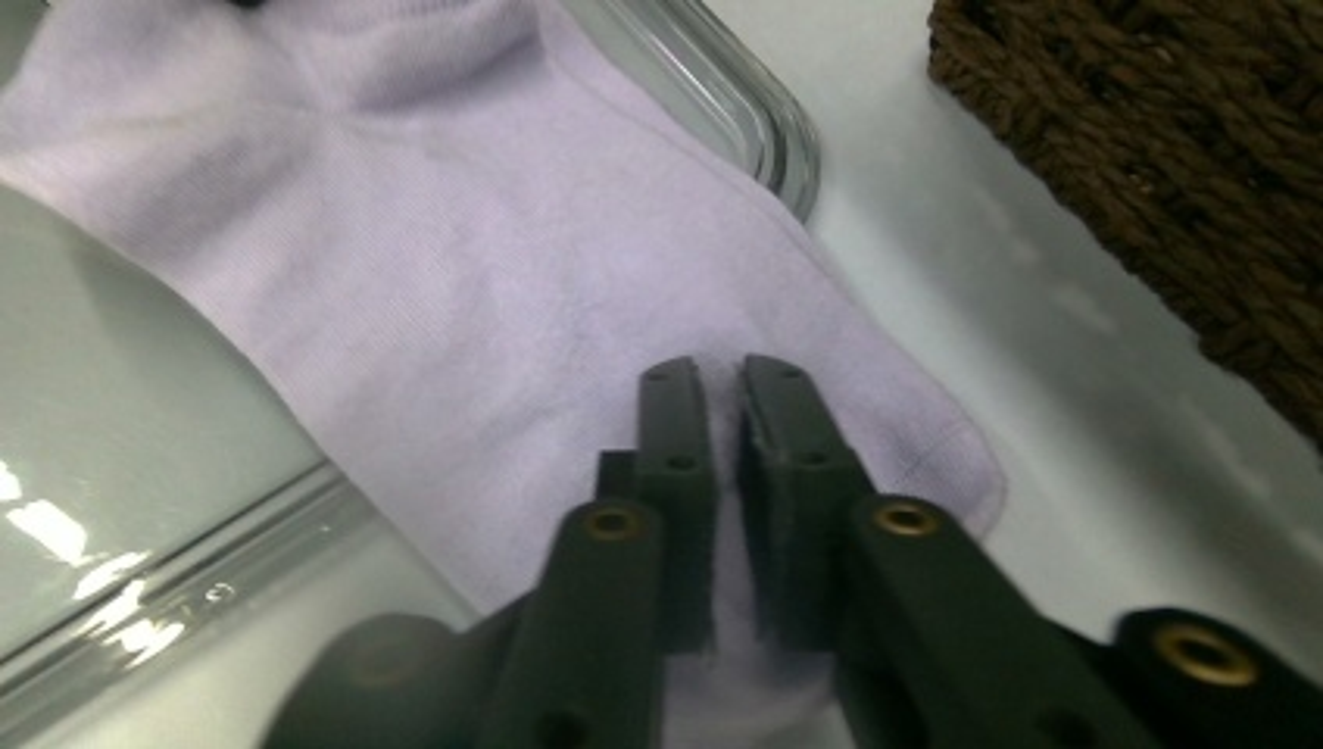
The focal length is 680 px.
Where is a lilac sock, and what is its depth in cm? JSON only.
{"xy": [469, 282], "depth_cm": 10.5}
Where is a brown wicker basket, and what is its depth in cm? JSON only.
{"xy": [1152, 154], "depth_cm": 11.1}
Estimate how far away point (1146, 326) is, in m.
0.124
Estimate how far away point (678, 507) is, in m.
0.074
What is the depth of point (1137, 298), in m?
0.126
